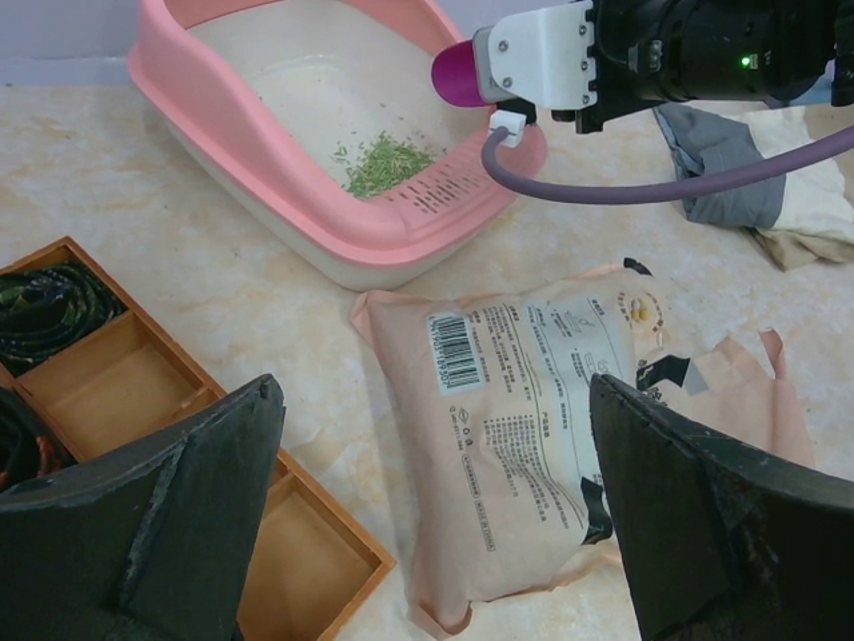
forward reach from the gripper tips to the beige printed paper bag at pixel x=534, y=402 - 11.3 centimeters
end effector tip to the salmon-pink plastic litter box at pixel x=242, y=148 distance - 33.8 centimeters
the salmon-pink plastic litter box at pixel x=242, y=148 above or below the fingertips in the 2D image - above
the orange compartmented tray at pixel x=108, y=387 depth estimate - 38.0 centimeters
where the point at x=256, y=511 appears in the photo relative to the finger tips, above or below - below
